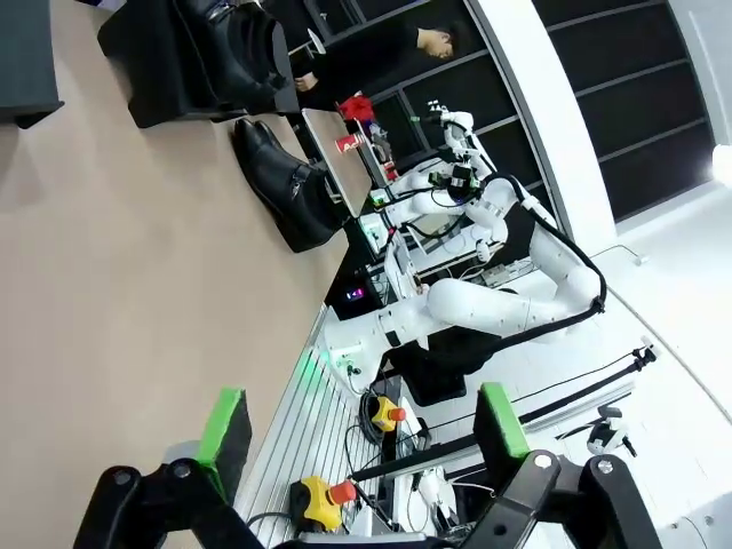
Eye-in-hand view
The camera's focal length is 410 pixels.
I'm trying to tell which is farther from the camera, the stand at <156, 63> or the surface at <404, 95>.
surface at <404, 95>
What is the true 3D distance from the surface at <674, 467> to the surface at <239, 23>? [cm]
292
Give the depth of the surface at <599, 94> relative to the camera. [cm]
366
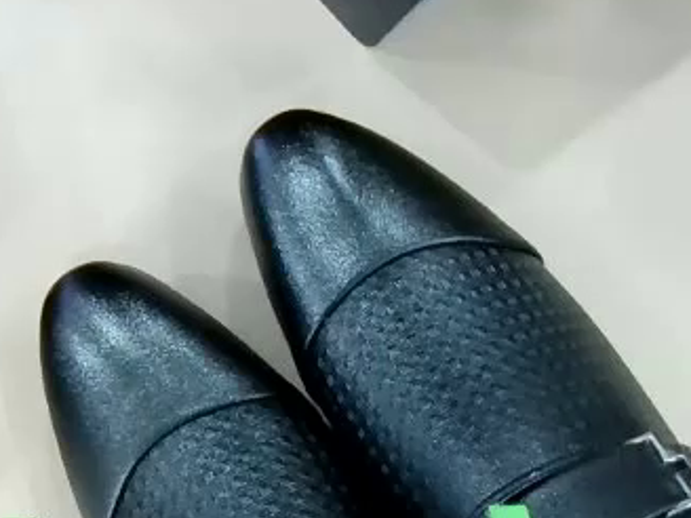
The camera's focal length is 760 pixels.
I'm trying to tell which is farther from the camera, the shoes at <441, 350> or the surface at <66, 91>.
surface at <66, 91>
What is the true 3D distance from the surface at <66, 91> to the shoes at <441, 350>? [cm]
18
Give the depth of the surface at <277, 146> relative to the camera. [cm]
23
